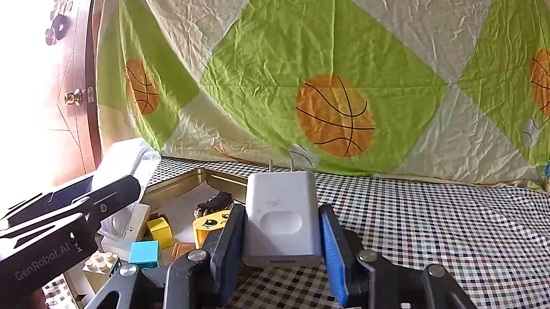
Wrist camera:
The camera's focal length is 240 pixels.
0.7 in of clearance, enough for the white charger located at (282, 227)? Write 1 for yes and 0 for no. 0
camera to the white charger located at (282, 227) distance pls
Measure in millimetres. 106 mm
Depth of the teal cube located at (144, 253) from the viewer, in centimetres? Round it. 19 cm
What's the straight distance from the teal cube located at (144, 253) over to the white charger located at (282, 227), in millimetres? 176 mm
